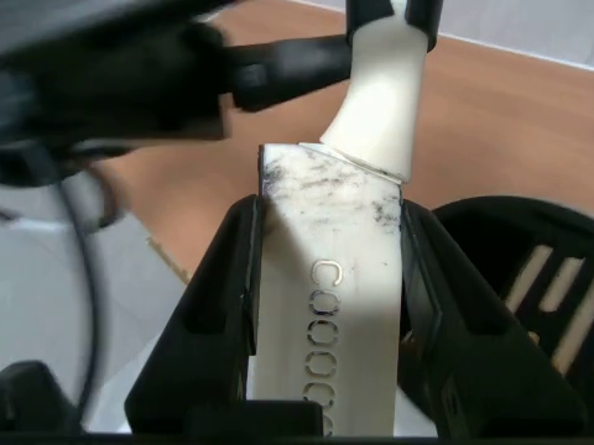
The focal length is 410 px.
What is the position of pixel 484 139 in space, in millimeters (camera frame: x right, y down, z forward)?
(256, -114, 551)

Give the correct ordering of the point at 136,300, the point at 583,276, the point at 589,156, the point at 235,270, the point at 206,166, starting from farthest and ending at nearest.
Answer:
the point at 136,300 → the point at 206,166 → the point at 589,156 → the point at 583,276 → the point at 235,270

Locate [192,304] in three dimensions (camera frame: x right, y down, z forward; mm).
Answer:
(-22, 17, 87)

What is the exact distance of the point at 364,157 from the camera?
0.12 meters

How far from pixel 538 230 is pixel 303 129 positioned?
47.7 cm

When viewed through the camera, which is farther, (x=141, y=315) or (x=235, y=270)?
(x=141, y=315)

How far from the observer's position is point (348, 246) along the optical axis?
0.389 ft

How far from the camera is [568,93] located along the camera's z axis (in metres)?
0.57

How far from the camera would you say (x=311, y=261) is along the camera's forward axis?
0.12 meters

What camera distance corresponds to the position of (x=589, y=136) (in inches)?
20.02

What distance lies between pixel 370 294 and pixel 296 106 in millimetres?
623

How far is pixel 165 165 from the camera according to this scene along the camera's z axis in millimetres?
689

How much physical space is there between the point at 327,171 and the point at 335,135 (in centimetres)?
1.1

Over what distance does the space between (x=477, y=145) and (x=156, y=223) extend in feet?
1.52

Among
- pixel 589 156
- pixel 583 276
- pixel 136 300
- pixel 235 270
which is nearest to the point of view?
pixel 235 270

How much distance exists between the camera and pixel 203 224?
1.885ft

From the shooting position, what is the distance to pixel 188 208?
0.60 metres

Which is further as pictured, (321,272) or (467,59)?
(467,59)

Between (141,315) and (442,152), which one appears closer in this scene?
(442,152)

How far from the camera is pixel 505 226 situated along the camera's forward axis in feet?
0.76

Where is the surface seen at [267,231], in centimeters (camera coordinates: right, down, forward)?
(-0.8, 0.3, 12.1)

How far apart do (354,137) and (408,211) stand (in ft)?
0.09
